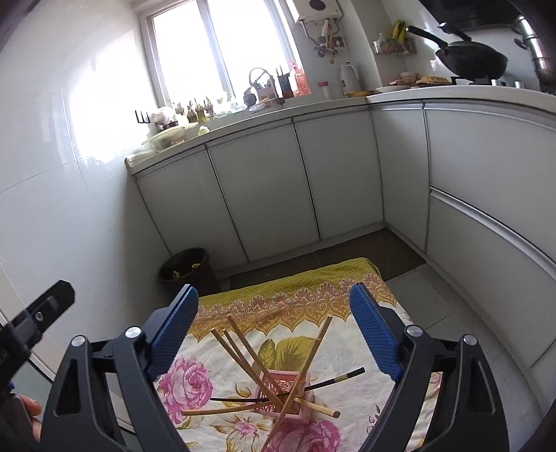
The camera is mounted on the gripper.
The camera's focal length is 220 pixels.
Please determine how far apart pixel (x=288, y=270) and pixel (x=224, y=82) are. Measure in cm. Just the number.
134.7
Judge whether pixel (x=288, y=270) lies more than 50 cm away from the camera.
yes
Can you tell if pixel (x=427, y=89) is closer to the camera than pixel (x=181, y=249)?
yes
